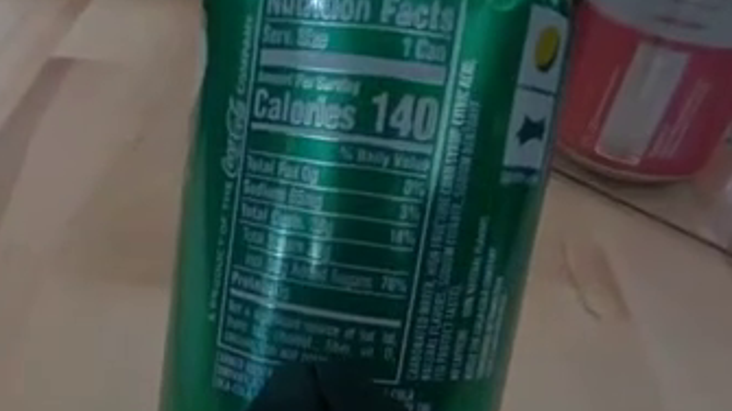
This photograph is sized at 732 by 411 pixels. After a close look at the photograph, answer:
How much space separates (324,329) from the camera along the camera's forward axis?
0.347 feet

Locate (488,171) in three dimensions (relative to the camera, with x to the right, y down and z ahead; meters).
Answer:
(0.017, -0.005, 0.110)

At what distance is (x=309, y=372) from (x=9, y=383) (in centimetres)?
11.8

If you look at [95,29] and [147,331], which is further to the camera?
[95,29]

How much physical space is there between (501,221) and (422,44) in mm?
29

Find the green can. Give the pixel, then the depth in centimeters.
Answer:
[376, 178], 10.5 centimeters

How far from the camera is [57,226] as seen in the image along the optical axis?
0.751 feet

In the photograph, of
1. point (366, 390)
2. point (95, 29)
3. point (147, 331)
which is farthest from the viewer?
point (95, 29)

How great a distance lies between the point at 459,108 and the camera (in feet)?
0.349

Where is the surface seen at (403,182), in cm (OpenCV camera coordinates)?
(0.5, -0.3, 10.6)

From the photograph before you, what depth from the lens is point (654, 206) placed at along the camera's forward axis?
28.7cm

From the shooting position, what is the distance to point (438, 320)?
10.9 cm

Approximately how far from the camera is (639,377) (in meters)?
0.215

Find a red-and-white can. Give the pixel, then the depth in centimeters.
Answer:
(691, 22), 25.5 centimeters

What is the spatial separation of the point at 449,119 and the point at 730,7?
0.604 feet

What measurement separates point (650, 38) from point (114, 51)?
0.233 meters

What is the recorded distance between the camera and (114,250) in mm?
224

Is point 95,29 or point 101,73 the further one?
point 95,29

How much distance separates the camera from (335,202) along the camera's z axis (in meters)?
0.105
